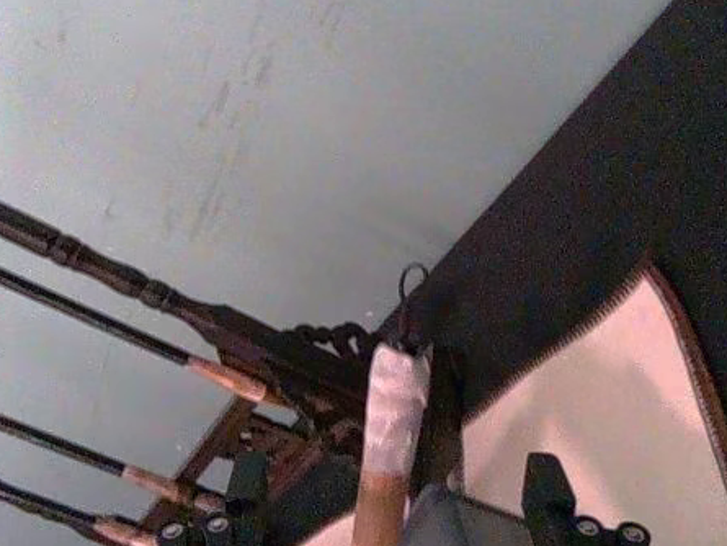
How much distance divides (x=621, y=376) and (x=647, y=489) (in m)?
0.046

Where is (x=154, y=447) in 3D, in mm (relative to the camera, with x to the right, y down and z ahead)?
(-220, 183, 676)

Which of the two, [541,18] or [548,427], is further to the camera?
[541,18]

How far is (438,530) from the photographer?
0.212 meters

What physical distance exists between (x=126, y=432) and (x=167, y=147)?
0.362 metres

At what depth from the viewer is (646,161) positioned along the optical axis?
28.5 centimetres

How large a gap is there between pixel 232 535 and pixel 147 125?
331mm

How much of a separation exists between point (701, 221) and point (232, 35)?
0.265 m

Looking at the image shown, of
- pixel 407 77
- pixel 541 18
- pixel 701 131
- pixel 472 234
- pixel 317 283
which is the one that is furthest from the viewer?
pixel 317 283

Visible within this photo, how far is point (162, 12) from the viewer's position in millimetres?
360

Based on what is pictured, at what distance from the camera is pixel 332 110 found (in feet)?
1.285

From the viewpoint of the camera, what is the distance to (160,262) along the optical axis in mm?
492

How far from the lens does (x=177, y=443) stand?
2.188 feet

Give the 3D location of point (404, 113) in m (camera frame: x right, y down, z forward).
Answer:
(0.025, -0.096, 0.389)

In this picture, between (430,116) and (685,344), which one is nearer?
(685,344)

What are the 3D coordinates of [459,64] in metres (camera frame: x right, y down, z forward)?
(0.055, -0.119, 0.365)

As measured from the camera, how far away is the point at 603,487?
21.9 centimetres

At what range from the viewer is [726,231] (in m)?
0.223

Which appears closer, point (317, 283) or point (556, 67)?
point (556, 67)

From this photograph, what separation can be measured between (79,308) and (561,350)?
0.678ft

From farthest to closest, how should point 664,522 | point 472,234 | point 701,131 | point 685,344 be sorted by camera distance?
point 472,234
point 701,131
point 685,344
point 664,522

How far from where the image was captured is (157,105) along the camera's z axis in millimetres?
401
